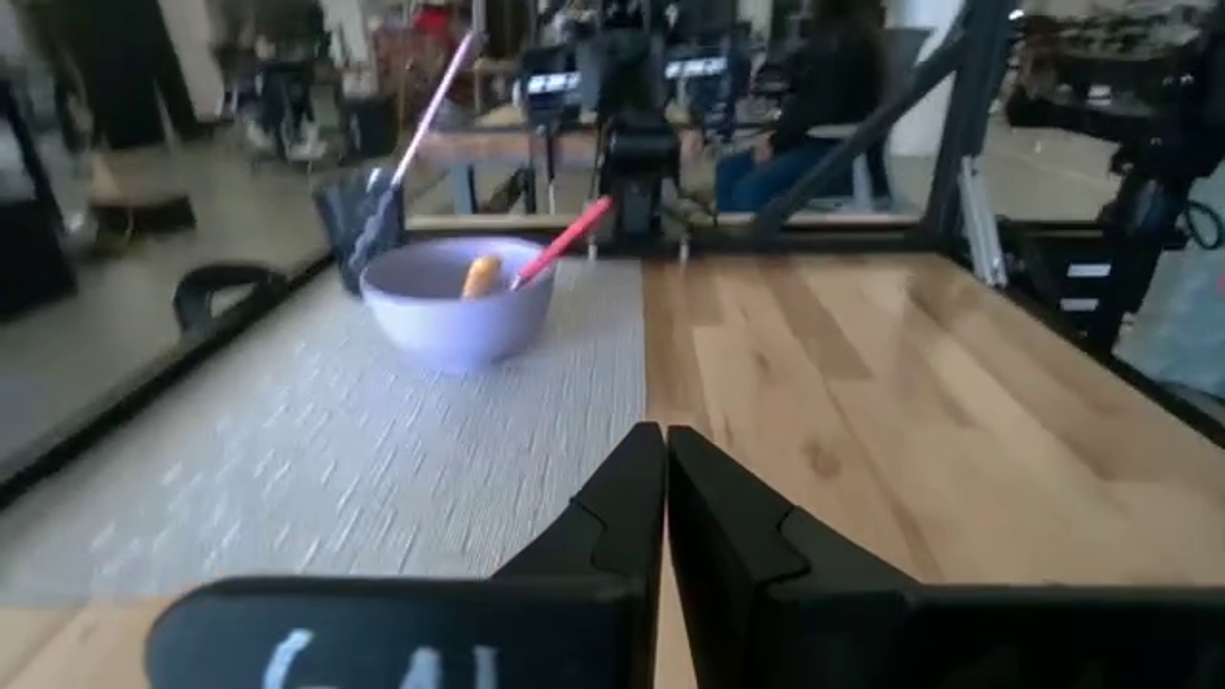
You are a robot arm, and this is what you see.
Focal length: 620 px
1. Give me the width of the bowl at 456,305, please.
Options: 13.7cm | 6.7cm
13.7cm
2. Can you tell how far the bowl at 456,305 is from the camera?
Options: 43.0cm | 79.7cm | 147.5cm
43.0cm
